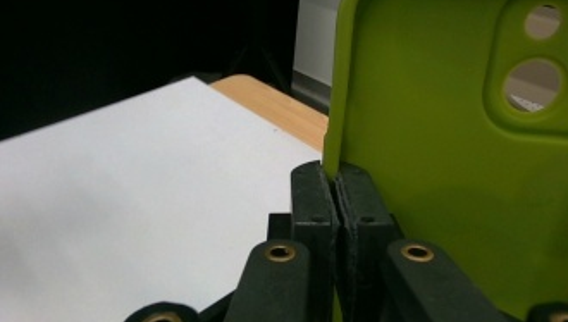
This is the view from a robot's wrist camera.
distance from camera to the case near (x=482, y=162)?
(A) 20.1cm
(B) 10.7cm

B

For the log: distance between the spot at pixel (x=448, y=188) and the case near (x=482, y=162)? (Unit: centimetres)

1.2cm

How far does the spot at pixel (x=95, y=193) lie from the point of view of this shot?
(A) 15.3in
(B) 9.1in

A

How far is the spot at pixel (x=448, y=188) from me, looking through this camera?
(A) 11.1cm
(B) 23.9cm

A

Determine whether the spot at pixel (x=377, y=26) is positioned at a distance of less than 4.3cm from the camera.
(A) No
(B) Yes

A

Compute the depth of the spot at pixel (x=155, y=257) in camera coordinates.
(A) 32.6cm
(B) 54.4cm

A

